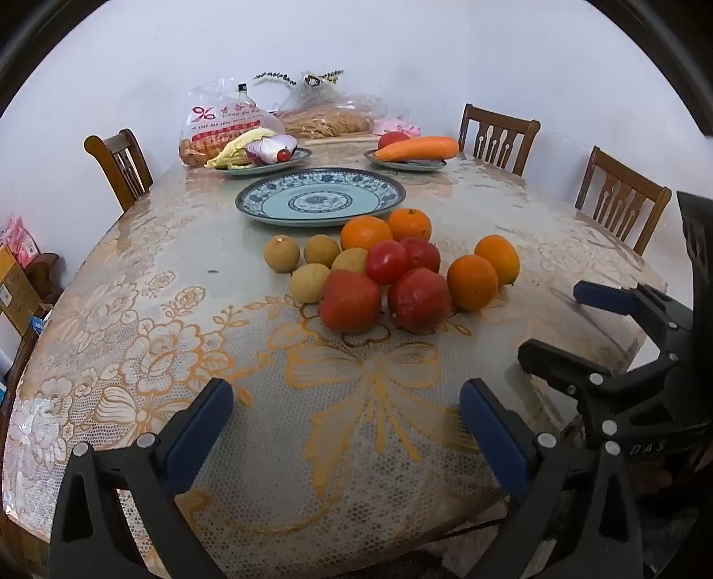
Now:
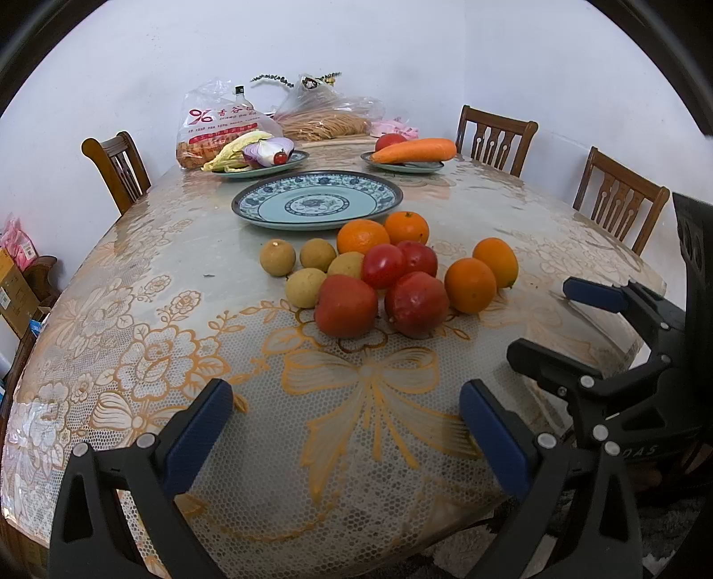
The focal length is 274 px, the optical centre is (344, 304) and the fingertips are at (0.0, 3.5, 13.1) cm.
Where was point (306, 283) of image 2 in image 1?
[310, 279]
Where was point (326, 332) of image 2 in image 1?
[330, 327]
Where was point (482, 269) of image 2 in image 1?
[484, 266]
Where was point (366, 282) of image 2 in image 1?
[370, 278]
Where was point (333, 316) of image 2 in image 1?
[336, 312]
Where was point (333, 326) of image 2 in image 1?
[337, 321]
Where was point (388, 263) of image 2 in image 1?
[392, 259]
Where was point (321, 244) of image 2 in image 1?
[325, 240]
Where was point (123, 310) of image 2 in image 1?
[127, 306]
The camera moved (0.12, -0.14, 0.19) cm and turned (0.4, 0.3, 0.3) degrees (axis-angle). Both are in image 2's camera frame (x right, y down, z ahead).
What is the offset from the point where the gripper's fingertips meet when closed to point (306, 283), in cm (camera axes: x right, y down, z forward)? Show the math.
Same point in image 1: (310, 279)
Lens distortion: small
Corrected for the turn = (310, 279) rotated by (-0.4, -0.3, -0.3) degrees = (308, 281)
Disparity in x = 308 - 306 = 2 px, too small to triangulate
Depth by eye: about 14.9 cm
Right of the camera = (x - centre x) * depth / focal length = (306 - 344) * 14.9 / 274 = -2.1 cm
Down from the camera = (y - centre y) * depth / focal length = (283 - 304) * 14.9 / 274 = -1.1 cm
Offset = (right, down, depth) - fingertips = (-2.1, -1.1, 14.9) - (0.0, 3.5, 13.1) = (-2.1, -4.6, 1.8) cm
Is that point where the fingertips would close? no
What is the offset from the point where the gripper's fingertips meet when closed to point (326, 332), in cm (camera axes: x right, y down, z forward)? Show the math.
Same point in image 1: (330, 327)
Lens distortion: small
Corrected for the turn = (330, 327) rotated by (-0.4, -0.3, -0.3) degrees = (329, 329)
Disparity in x = 329 - 326 = 3 px, too small to triangulate
Depth by eye: about 13.0 cm
Right of the camera = (x - centre x) * depth / focal length = (326 - 344) * 13.0 / 274 = -0.9 cm
Down from the camera = (y - centre y) * depth / focal length = (332 - 304) * 13.0 / 274 = 1.3 cm
Offset = (right, down, depth) - fingertips = (-0.9, 1.3, 13.0) - (0.0, 3.5, 13.1) = (-0.9, -2.2, -0.1) cm
Is that point where the fingertips would close? no
